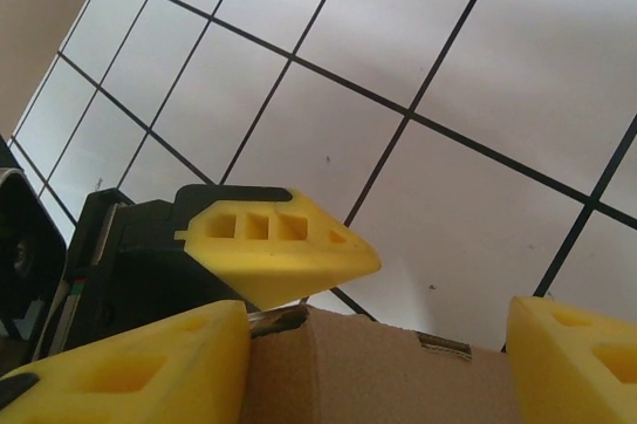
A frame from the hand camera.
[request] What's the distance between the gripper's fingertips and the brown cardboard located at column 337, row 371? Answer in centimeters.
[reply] ~1.3 cm.
